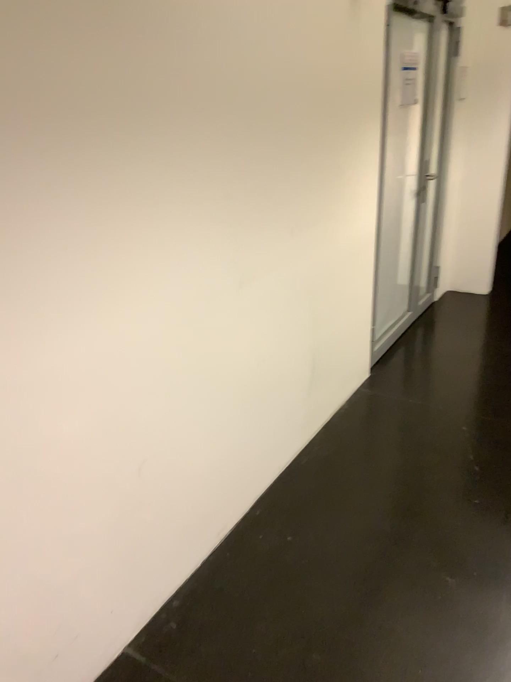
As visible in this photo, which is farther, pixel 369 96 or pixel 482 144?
pixel 482 144

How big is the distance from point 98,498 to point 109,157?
900 millimetres

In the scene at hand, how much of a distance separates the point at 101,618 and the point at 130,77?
4.88ft

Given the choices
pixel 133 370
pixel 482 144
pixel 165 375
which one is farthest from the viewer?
pixel 482 144

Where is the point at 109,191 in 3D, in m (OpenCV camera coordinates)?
(-0.36, -0.35, 1.41)

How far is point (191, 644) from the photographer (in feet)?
5.81

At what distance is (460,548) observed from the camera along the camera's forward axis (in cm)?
209

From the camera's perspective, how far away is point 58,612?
4.89 feet

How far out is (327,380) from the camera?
2949 millimetres

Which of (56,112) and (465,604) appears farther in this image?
(465,604)

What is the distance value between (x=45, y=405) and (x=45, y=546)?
366mm

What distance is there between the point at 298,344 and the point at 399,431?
757 mm

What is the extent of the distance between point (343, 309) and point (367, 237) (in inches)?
18.0

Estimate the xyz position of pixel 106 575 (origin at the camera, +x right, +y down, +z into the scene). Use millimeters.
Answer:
(-427, 698, 1637)

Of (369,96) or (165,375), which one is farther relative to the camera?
(369,96)

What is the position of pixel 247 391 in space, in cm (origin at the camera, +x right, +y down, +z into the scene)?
(-3, 23, 221)

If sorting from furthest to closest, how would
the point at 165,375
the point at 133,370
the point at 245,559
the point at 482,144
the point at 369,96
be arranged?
the point at 482,144 → the point at 369,96 → the point at 245,559 → the point at 165,375 → the point at 133,370

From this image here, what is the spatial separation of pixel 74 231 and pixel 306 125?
1.27m

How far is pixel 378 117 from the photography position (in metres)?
3.02

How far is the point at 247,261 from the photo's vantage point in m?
2.06

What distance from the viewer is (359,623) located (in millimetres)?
1817

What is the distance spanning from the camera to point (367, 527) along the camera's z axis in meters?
2.22

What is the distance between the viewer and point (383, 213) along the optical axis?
345 cm
